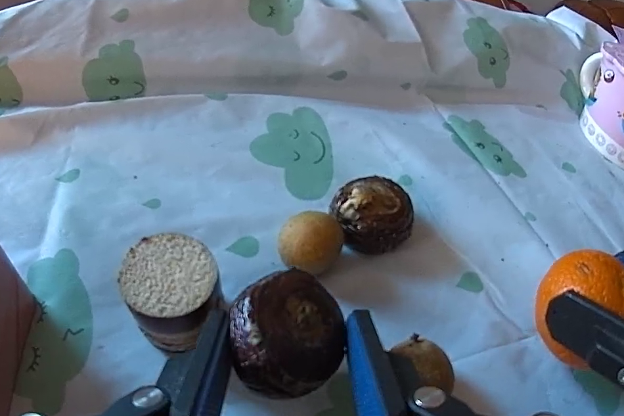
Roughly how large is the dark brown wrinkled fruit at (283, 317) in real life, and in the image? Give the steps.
True span ≈ 3.7 cm
Edge pixels: (274, 272), (299, 397)
Span in pixels = √((299 − 274)² + (397 − 272)²) = 127 px
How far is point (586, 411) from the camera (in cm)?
11.8
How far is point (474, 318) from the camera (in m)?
0.15
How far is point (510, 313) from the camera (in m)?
0.15
